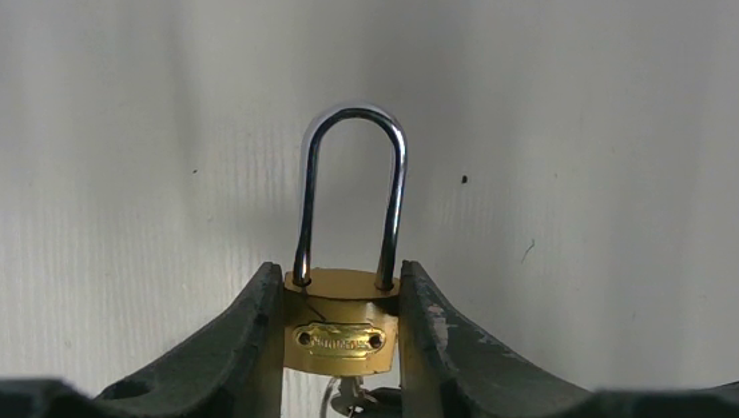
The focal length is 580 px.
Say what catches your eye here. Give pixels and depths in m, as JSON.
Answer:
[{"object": "small brass padlock", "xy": [342, 333], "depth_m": 0.144}, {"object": "steel shackle", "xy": [353, 191], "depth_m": 0.308}]

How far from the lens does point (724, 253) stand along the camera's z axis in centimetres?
42.3

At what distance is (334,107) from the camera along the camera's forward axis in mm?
291

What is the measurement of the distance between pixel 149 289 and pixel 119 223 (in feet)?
0.117

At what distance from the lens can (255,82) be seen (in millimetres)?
278

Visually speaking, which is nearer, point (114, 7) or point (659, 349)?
point (114, 7)

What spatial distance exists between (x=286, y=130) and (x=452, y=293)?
13.8 cm

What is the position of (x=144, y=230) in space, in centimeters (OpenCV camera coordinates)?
(-10.8, 1.0, 27.3)

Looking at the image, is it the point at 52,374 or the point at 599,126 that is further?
the point at 599,126

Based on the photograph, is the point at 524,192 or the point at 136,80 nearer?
the point at 136,80

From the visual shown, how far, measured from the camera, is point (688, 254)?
0.410 meters

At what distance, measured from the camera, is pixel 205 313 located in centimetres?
29.1

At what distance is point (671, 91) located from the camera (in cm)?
37.5

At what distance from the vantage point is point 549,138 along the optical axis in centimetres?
34.8

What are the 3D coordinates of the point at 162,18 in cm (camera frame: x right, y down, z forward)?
(-9.4, -8.7, 25.7)

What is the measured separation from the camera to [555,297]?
37.3 centimetres

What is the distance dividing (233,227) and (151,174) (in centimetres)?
4.7

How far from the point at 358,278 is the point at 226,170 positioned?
0.148m
